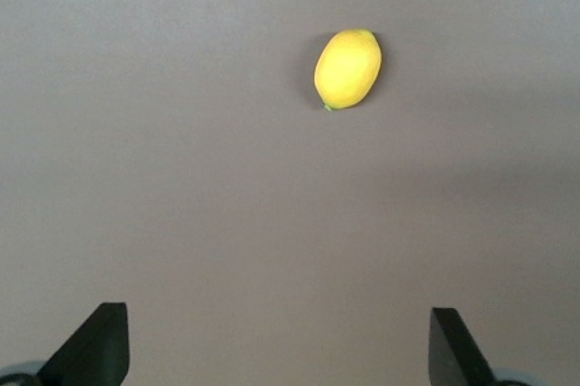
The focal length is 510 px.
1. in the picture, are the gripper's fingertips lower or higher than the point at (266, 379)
higher
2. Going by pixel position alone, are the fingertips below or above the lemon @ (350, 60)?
below
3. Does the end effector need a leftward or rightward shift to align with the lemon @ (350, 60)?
right
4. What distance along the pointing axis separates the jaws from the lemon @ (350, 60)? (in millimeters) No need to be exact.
366
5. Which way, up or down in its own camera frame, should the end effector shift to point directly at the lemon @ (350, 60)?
up
